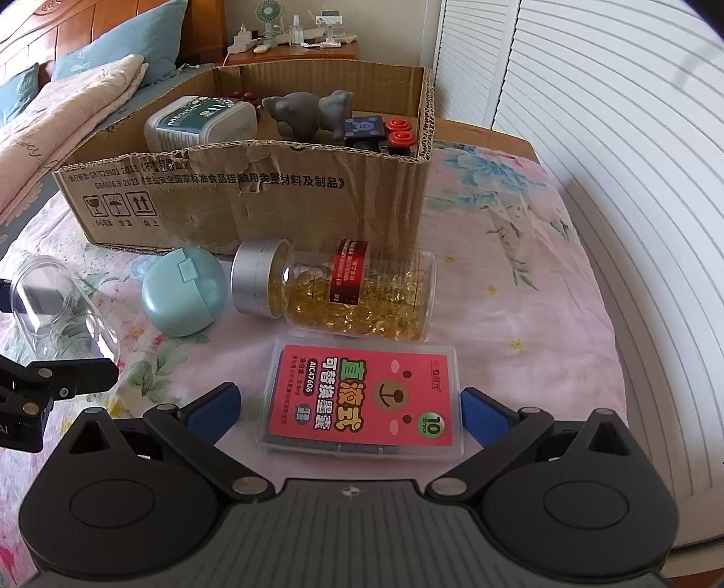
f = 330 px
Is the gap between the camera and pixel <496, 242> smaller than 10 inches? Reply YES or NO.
YES
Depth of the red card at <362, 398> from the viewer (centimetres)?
Approximately 14.1 centimetres
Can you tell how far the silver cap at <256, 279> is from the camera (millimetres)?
Approximately 147 millimetres
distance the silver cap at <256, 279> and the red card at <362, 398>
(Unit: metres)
Approximately 0.070 metres
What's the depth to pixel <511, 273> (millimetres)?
Approximately 197 millimetres
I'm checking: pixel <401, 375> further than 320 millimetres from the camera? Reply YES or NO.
NO
